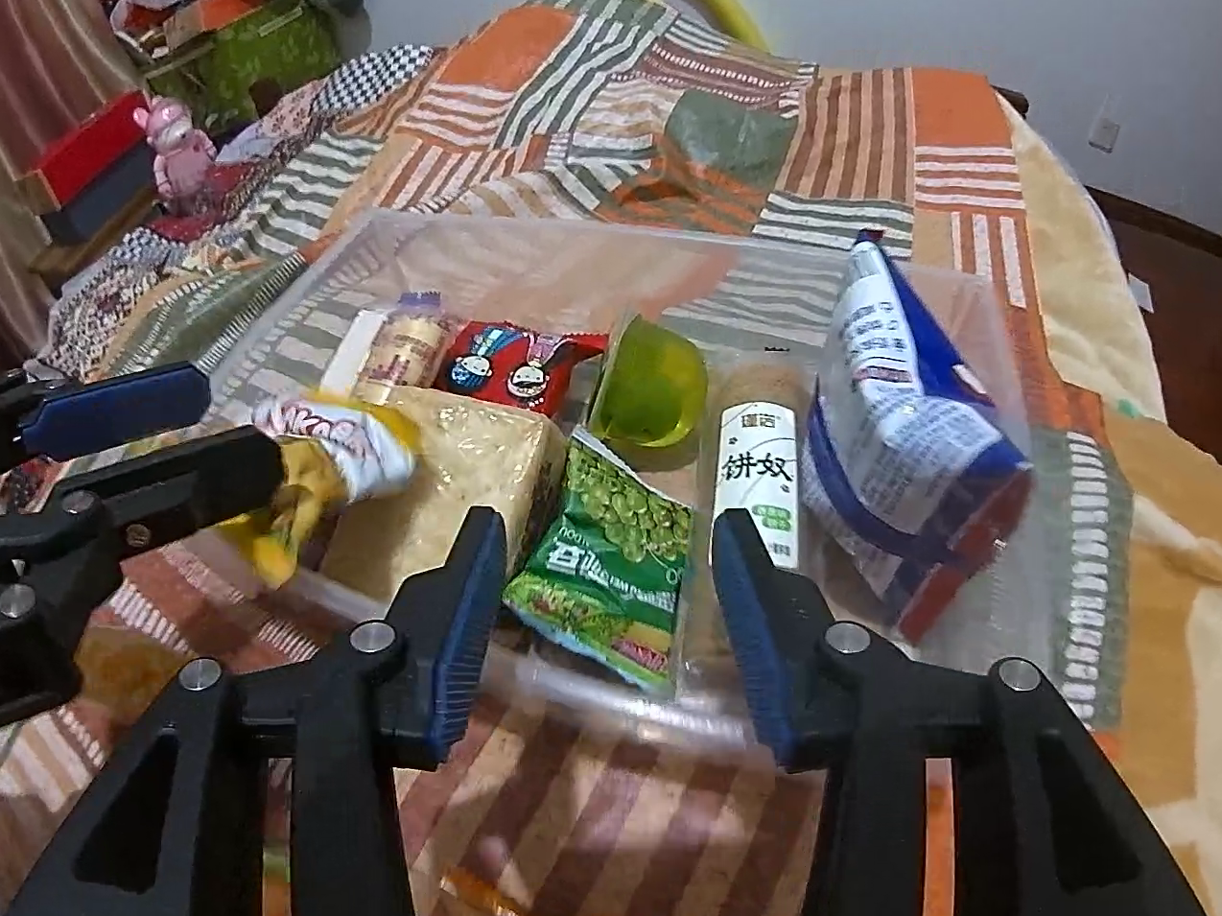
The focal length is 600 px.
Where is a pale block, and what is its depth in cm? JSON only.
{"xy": [450, 477], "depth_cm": 13.5}
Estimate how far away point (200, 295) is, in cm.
25.9
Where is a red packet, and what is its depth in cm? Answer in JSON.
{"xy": [517, 367], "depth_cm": 18.2}
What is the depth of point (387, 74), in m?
0.697
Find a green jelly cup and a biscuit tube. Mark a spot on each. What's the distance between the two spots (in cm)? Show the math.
Green jelly cup: at (654, 387), depth ≈ 16.8 cm
Biscuit tube: at (754, 477), depth ≈ 14.1 cm
Offset across the image ≈ 3.1 cm
Depth offset = 16.8 − 14.1 = 2.7 cm
Straight-line distance = √(offset across the image² + depth offset²) = √(3.1² + 2.7²) = 4.1 cm
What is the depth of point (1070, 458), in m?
0.149
